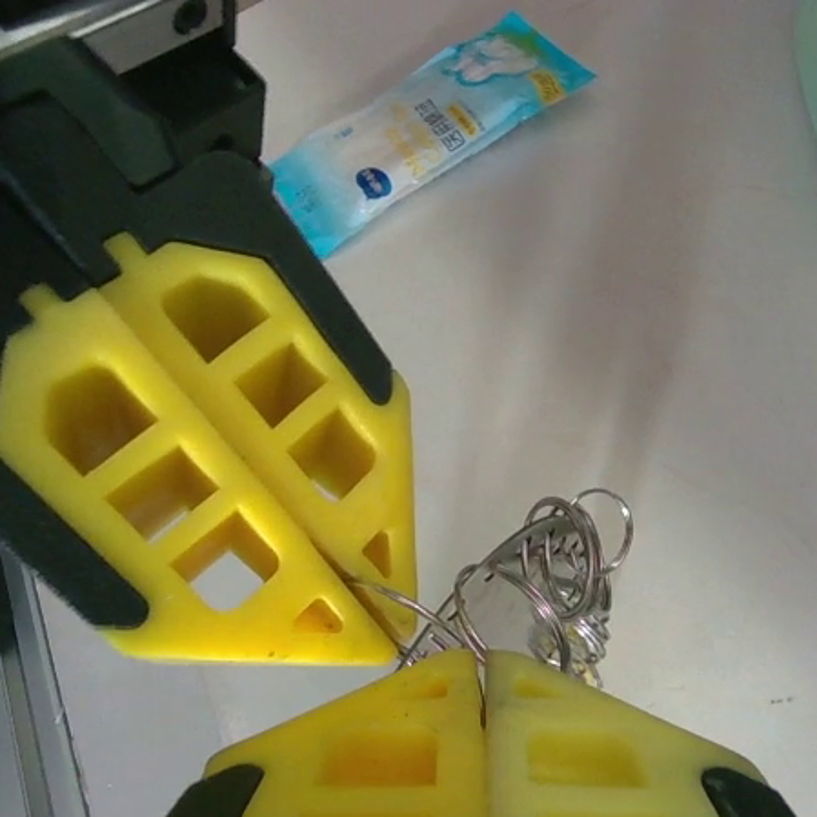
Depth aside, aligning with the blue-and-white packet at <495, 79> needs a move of 0.7 cm right and 7.0 cm up.
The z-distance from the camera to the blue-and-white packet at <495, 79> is 38.5 cm.
